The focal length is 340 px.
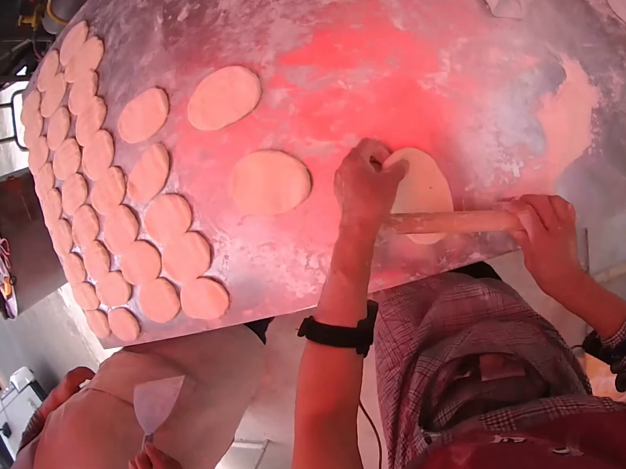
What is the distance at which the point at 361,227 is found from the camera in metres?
0.335

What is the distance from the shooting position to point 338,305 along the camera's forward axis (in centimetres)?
32.6

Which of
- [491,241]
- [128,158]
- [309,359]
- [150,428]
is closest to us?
[309,359]

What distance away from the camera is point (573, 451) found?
146mm

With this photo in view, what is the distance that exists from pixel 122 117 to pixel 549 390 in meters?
0.819

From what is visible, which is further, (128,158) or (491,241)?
(128,158)

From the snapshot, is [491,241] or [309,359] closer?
[309,359]

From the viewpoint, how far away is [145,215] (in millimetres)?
604

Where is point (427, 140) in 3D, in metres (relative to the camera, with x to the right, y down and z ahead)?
(0.145, -0.124, 0.408)

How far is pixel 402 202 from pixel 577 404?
32.0cm

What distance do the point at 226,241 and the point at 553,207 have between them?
47.7 centimetres

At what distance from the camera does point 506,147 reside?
0.374 meters

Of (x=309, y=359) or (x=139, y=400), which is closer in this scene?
(x=309, y=359)

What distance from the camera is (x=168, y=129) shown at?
0.521 meters

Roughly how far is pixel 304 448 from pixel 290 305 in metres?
0.291

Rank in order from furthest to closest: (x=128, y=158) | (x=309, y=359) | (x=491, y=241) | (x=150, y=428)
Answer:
(x=128, y=158)
(x=150, y=428)
(x=491, y=241)
(x=309, y=359)

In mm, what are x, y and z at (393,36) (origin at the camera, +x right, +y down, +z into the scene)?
(95, -266, 385)

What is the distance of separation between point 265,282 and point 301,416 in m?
0.264

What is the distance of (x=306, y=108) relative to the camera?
44.7 cm

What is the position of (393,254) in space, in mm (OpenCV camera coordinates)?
(115, 29, 472)

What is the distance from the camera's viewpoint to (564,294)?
295mm

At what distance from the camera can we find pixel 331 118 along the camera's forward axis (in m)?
0.444

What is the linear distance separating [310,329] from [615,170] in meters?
0.458
